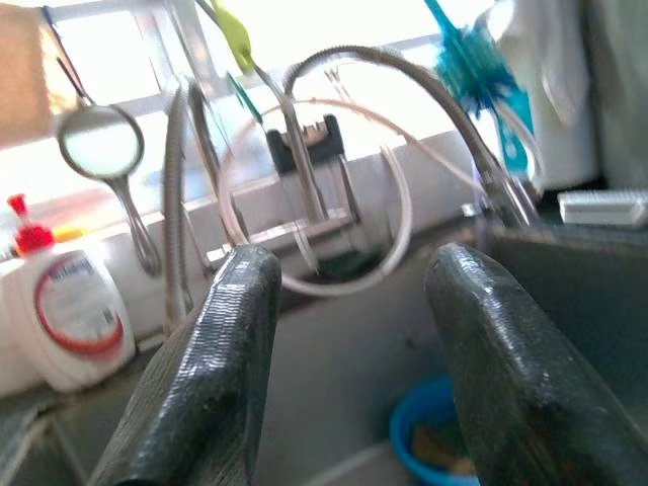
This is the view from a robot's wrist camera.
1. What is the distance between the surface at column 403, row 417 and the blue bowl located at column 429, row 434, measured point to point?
about 1.4 in
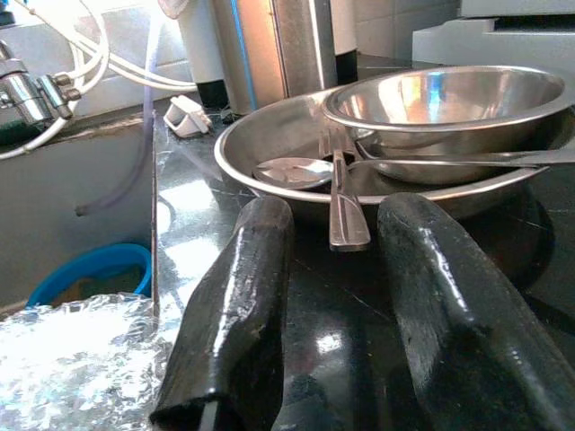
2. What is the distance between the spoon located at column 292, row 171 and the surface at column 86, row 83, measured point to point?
about 9.7 in
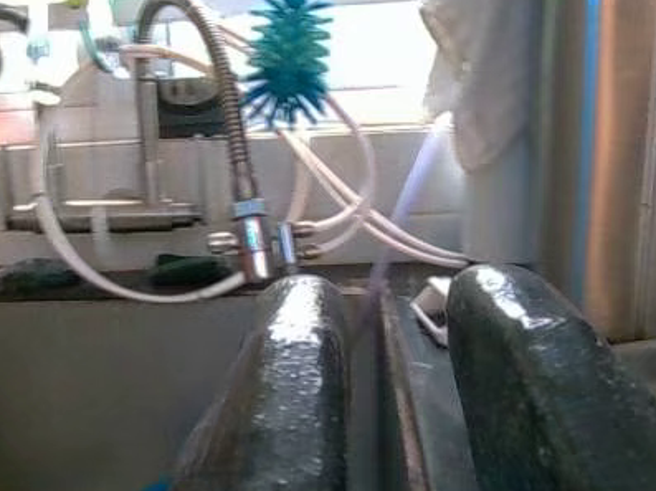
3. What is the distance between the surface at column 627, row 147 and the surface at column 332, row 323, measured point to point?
about 12.6 in
